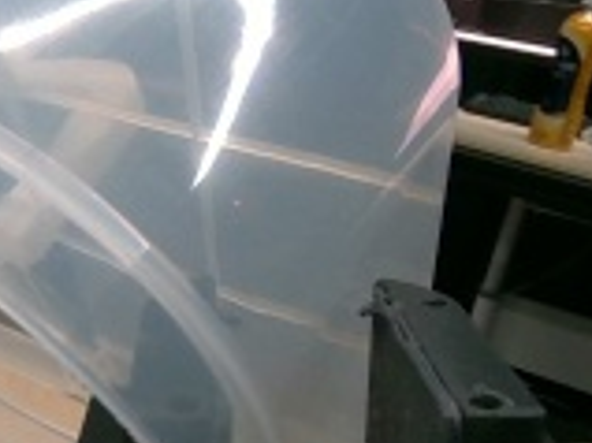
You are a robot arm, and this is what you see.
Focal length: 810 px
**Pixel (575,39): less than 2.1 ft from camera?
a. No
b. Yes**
a

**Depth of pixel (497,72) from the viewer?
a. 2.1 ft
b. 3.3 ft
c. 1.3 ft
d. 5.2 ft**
d

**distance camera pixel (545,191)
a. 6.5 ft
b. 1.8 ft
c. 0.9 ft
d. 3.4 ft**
d

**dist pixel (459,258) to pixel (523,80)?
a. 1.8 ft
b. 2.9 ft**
a

